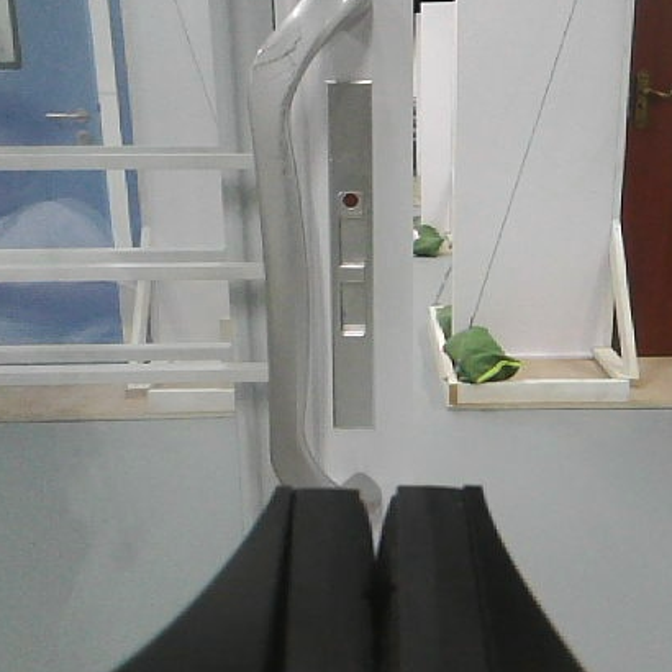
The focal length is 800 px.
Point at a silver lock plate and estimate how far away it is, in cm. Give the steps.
Position in the image: (351, 249)
Endpoints: (349, 82), (353, 428)
Span in the image = sqrt((353 - 349)^2 + (428 - 82)^2) = 346 px
Physical span: about 20.9 cm
Distance from the camera = focal length * physical span / span in the image = 800 * 20.9 / 346 = 48.3 cm
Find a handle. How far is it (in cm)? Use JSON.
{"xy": [287, 227], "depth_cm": 46.3}
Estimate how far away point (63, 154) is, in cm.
48.5
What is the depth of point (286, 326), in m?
0.480
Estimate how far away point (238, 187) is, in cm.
47.4
